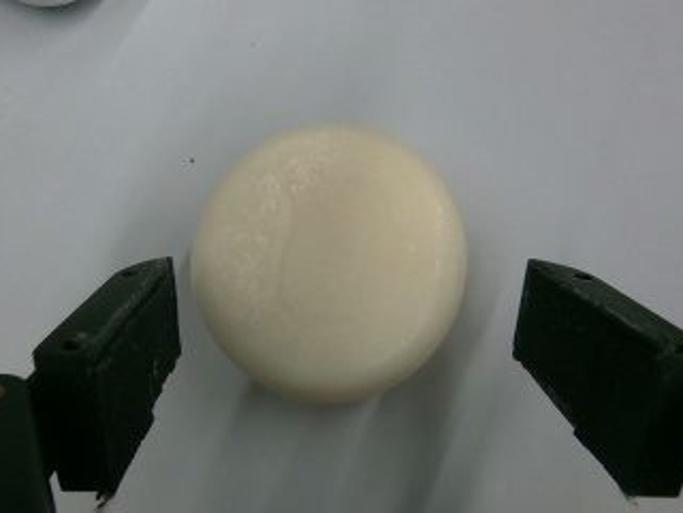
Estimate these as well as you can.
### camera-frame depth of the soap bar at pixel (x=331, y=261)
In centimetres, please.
10.3 cm

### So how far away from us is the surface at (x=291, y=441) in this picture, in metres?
0.131 m

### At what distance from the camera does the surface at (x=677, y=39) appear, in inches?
6.1 in

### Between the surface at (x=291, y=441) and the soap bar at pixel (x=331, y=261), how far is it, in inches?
2.3 in

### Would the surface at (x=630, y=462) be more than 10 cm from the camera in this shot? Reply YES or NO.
NO

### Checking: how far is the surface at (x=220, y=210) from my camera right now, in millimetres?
107 mm

